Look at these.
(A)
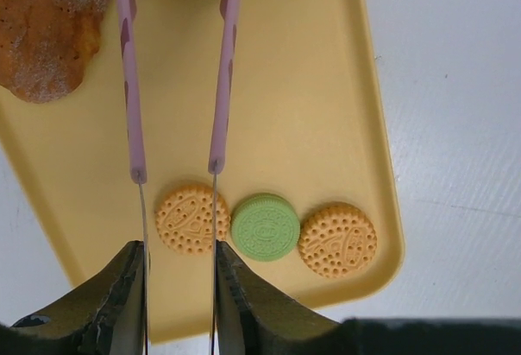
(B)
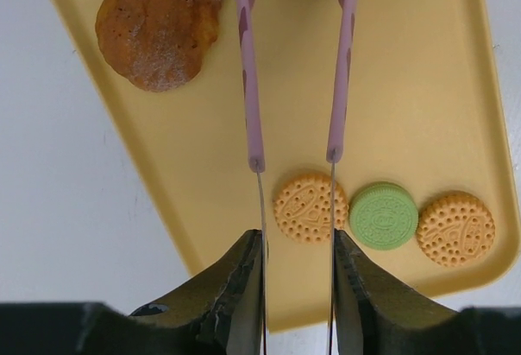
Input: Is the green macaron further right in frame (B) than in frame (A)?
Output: yes
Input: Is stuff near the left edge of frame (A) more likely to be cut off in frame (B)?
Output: no
